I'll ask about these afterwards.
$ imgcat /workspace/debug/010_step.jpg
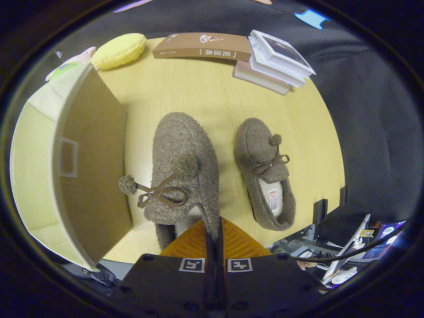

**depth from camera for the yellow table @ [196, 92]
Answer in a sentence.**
I'd say 0.295 meters.

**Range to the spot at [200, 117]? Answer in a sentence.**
The spot at [200, 117] sits about 0.283 meters away.

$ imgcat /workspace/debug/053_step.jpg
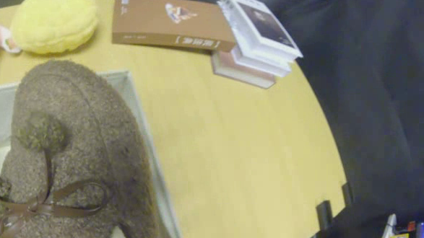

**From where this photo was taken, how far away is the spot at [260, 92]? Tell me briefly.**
Looks like 0.593 meters.

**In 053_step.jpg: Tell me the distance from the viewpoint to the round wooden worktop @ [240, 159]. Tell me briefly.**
0.452 meters from the camera.

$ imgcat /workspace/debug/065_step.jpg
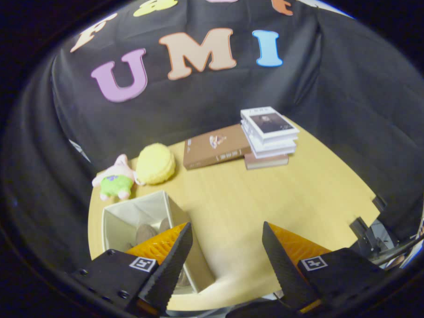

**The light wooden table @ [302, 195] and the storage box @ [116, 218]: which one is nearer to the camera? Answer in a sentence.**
The storage box sits closer.

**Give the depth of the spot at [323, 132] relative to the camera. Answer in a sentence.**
It's about 0.994 meters away.

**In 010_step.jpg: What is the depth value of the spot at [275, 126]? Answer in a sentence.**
It's 0.319 meters away.

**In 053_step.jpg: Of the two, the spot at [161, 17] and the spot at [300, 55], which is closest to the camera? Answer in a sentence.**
The nearer one is the spot at [161, 17].

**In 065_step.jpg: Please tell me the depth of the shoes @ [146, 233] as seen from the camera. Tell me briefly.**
Close to 0.332 meters.

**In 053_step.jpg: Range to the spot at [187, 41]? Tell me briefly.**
Depth: 0.481 meters.

